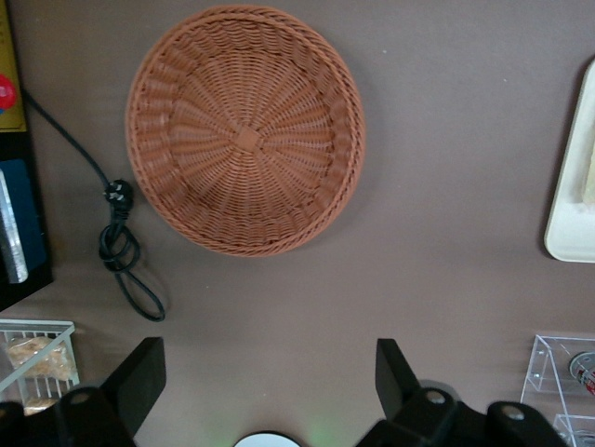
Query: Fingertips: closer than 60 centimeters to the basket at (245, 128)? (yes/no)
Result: Yes
